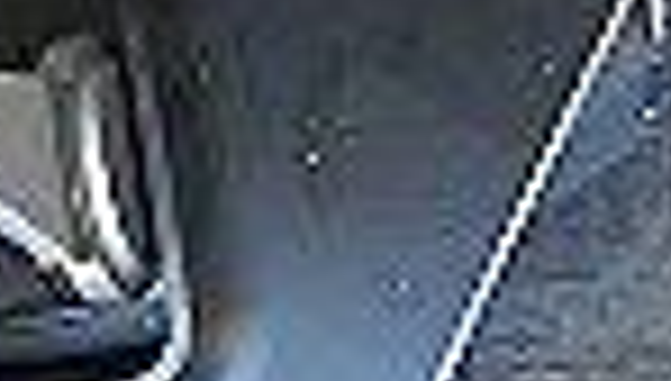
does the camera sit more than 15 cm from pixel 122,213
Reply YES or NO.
YES.
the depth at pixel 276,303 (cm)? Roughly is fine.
39 cm.
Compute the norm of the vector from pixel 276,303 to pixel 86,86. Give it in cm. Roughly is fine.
14 cm.
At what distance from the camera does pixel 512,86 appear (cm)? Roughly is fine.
39 cm.
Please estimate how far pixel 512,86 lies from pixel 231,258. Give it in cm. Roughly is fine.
15 cm.
